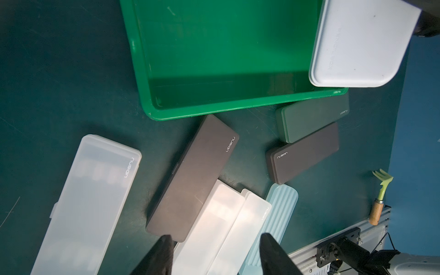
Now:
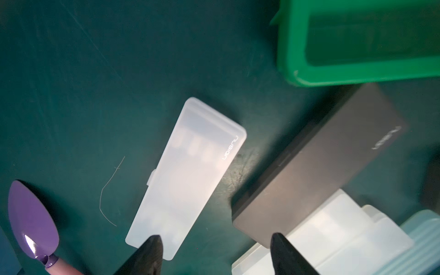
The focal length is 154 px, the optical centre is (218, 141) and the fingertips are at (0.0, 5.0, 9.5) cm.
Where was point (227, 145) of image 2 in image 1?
[126, 166]
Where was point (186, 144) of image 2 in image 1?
[90, 172]
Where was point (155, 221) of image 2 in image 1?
[63, 257]
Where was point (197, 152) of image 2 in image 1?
[102, 177]
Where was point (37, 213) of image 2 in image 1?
out of view
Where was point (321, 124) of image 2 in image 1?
[192, 142]
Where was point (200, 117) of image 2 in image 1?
[98, 148]
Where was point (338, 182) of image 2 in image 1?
[214, 176]
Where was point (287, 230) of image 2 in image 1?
[192, 221]
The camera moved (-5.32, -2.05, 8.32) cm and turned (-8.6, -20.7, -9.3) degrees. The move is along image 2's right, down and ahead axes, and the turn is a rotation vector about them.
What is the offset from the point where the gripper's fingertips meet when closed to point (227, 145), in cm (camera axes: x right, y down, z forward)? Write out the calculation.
In image 1: (126, 166)
Lens distortion: small
Without the rotation = (126, 166) rotated by (8.6, 20.7, 9.3) degrees = (190, 132)
Parallax in x = 190 - 227 = -37 px
Pixels from centre = 190 - 218 = -28 px
Depth = (focal length * move right - pixels from centre * move ahead) / parallax = (154 * (-5.32) - (-28) * 8.32) / (-37) = (-819.28 - (-232.96)) / (-37) = -586.32 / (-37) = 15.8 cm
Right of the camera = (x - centre x) * depth / focal length = (227 - 218) * 15.8 / 154 = 0.9 cm
Down from the camera = (y - centre y) * depth / focal length = (145 - 141) * 15.8 / 154 = 0.4 cm
From the fingertips = (right, down, depth) - fingertips = (0.9, 0.4, 15.8) - (0.0, 5.0, 9.5) = (0.9, -4.6, 6.3) cm
Between the fingers? no
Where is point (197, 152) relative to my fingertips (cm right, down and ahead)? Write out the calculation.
In image 1: (102, 177)
Lens distortion: small
Without the rotation = (102, 177) rotated by (8.6, 20.7, 9.3) degrees = (172, 138)
Parallax in x = 172 - 197 = -25 px
Pixels from centre = 172 - 218 = -46 px
Depth = (focal length * move right - pixels from centre * move ahead) / parallax = (154 * (-5.32) - (-46) * 8.32) / (-25) = (-819.28 - (-382.72)) / (-25) = -436.56 / (-25) = 17.5 cm
Right of the camera ≈ -2.3 cm
Down from the camera ≈ 1.1 cm
From the fingertips = (right, down, depth) - fingertips = (-2.3, 1.1, 17.5) - (0.0, 5.0, 9.5) = (-2.3, -3.9, 8.0) cm
Between the fingers? no
